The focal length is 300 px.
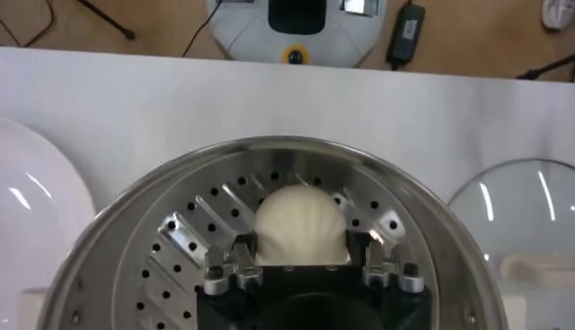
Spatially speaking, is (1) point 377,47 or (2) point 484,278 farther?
(1) point 377,47

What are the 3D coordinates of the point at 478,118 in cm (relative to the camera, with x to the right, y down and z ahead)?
(26.5, -7.3, 41.2)

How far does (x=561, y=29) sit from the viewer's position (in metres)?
1.188

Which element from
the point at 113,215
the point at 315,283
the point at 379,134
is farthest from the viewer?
the point at 379,134

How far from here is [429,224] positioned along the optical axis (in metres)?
0.234

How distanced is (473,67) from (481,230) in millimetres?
1027

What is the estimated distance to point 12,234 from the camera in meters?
0.373

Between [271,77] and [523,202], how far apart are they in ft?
1.284

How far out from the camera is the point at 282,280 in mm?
155

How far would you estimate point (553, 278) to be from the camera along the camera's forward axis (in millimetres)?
373

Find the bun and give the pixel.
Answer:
(299, 222)

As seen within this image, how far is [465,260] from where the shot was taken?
19.2cm

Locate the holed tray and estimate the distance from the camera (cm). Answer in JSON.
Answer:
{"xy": [193, 233], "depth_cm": 24.7}

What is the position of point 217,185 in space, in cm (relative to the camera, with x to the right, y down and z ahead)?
(-5.9, 1.2, 24.4)

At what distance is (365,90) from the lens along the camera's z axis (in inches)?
15.82

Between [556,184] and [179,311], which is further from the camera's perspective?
[556,184]

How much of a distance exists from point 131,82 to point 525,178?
0.552 metres

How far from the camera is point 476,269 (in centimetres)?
18.9

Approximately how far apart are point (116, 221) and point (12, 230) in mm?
306
